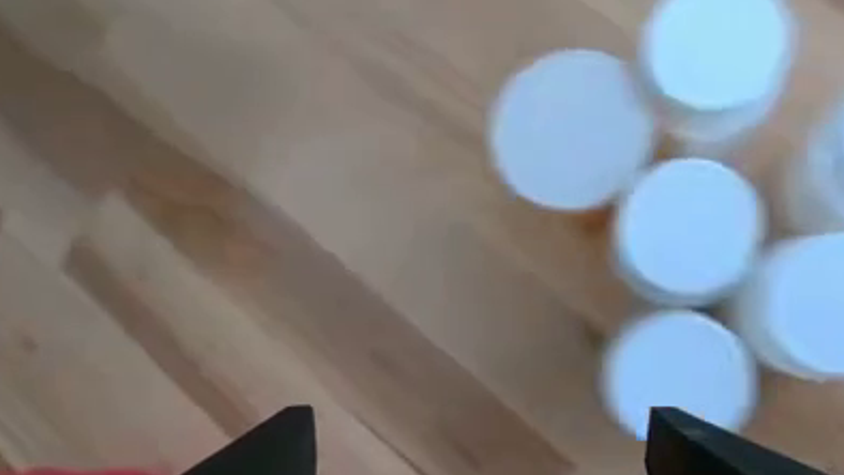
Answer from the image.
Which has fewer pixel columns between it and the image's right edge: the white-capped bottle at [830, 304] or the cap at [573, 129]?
The white-capped bottle.

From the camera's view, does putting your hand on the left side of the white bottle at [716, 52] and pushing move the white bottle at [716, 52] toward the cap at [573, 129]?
No.

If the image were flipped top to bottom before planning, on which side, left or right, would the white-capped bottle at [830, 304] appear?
Right.

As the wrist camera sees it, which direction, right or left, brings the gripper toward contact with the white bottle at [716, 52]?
Right.

